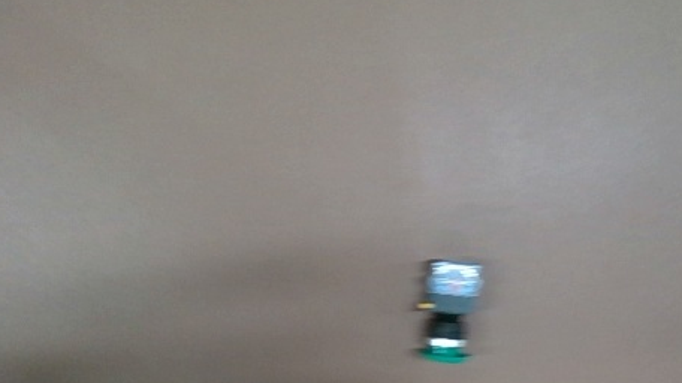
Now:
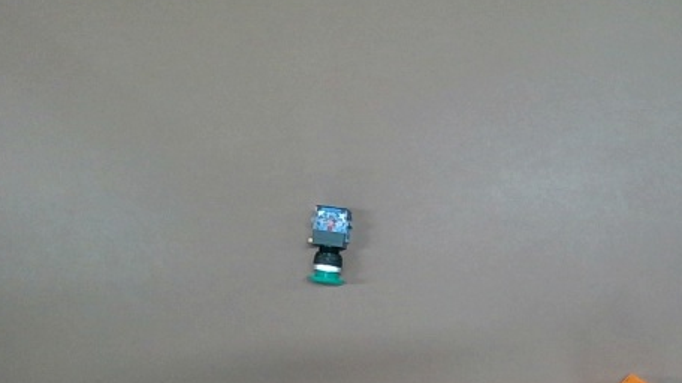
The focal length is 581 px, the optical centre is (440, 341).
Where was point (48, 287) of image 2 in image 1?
[57, 374]
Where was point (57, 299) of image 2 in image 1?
out of view
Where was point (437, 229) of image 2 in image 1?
[584, 285]
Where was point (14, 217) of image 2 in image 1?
[0, 281]
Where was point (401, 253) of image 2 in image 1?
[537, 316]
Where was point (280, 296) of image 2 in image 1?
[379, 376]
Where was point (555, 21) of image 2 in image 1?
out of view
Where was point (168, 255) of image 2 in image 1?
[225, 326]
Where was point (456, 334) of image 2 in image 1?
out of view
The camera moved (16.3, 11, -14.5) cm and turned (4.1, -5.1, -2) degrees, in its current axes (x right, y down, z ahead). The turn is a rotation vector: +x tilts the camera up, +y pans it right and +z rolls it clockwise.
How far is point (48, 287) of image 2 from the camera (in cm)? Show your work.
Same point in image 1: (57, 374)
Lens distortion: small
Corrected for the turn = (57, 374) rotated by (-4.1, 5.1, 2) degrees = (124, 401)
Disparity in y = 401 − 287 = 114 px
Pixels from centre = 401 − 341 = 60 px
Depth = (focal length × move down − pixels from centre × move ahead) / disparity = (581 × 11 − 60 × (-14.5)) / 114 = (6391 − (-870)) / 114 = 7261 / 114 = 63.7 cm
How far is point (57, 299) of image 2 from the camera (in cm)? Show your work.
Same point in image 1: out of view, so can't triangulate
Estimated depth ≈ 63.5 cm
